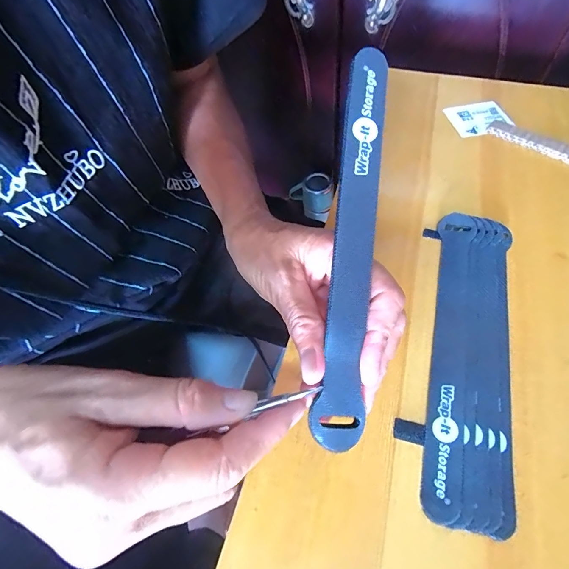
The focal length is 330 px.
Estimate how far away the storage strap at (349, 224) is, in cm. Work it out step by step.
Edge pixels: (362, 48), (334, 450)
Actual size ~ 20.2 cm
Size in the image = sqrt((362 - 334)**2 + (450 - 48)**2) = 403 px
Distance from the camera = focal length * actual size / size in the image = 330 * 20.2 / 403 = 16.5 cm
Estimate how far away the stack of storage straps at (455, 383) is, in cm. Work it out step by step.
Edge pixels: (451, 213), (455, 529)
Actual size ~ 20.0 cm
Size in the image = sqrt((455 - 451)**2 + (529 - 213)**2) = 316 px
Distance from the camera = focal length * actual size / size in the image = 330 * 20.0 / 316 = 20.9 cm
